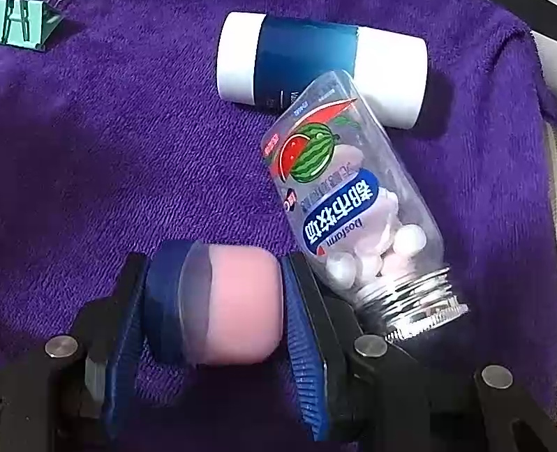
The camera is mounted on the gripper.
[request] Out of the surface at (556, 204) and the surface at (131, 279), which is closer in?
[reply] surface at (131, 279)
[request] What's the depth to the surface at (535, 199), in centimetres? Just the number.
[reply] 11.2
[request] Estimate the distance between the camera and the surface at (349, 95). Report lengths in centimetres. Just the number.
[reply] 11.9
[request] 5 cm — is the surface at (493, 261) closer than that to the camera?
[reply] No.
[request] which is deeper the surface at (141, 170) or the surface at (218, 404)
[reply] surface at (141, 170)
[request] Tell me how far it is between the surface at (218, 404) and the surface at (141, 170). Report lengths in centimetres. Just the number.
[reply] 8.6
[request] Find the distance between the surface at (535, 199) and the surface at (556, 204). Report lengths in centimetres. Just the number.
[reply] 5.7
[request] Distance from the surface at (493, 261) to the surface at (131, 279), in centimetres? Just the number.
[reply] 10.1
